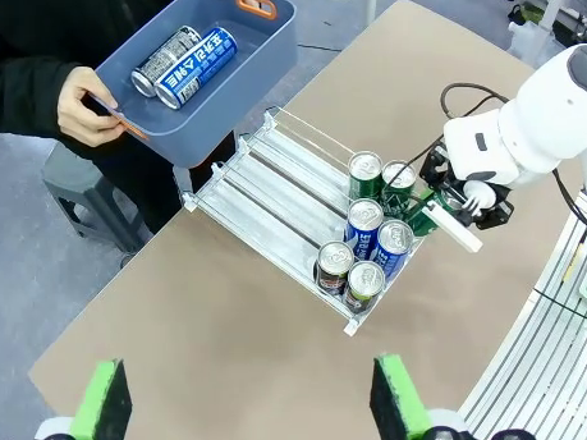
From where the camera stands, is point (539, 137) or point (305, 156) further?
point (305, 156)

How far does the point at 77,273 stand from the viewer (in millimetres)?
1720

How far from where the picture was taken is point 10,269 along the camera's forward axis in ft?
5.644

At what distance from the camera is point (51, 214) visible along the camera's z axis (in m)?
1.838

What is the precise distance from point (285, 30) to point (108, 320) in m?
0.558

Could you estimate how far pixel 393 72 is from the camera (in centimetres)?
95.1

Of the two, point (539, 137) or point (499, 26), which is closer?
point (539, 137)

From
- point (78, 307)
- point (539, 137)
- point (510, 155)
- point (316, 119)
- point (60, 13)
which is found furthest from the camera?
point (78, 307)

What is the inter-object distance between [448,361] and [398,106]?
19.93 inches

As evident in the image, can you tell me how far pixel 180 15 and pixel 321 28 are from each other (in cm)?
179.3

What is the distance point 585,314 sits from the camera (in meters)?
0.846

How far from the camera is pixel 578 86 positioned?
1.113 feet

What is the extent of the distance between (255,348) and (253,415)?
10.8 cm

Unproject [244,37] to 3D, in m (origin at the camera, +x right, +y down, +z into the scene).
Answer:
(-0.074, -0.294, 0.699)

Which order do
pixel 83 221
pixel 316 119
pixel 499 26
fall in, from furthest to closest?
pixel 499 26 → pixel 83 221 → pixel 316 119

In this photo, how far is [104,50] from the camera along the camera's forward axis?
666 mm

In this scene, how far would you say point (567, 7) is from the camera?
2.376 m

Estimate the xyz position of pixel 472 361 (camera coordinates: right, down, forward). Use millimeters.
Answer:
(298, 230, 697)

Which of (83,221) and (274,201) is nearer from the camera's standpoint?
(274,201)

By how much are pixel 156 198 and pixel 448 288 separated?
739 millimetres

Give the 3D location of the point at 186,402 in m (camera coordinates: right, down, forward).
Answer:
(-0.168, 0.292, 0.682)

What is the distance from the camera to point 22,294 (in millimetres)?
1671

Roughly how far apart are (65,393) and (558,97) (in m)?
0.818
